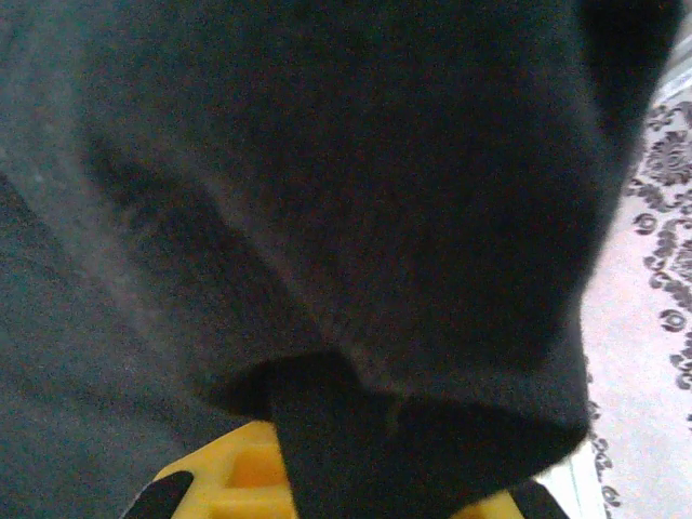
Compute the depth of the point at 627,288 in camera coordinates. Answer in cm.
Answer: 27.1 centimeters
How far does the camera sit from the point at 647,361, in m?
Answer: 0.262 meters
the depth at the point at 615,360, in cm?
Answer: 28.4 centimeters
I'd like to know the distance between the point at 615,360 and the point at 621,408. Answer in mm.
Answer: 32 millimeters
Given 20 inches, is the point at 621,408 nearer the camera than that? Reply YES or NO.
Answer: YES
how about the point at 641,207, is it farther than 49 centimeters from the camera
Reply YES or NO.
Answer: NO
